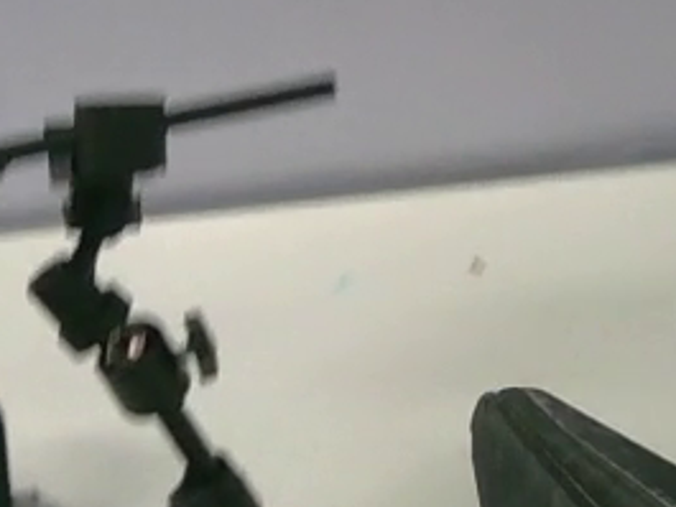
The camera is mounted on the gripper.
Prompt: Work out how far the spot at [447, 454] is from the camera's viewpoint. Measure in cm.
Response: 56.7 centimeters

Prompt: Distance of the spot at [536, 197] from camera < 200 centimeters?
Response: Yep

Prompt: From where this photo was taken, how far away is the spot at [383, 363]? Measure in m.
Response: 0.629 meters

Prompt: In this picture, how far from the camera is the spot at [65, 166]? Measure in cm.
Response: 34.9 centimeters

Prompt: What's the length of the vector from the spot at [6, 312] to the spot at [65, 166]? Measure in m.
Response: 0.500 meters

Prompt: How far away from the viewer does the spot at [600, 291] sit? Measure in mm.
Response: 605 millimeters

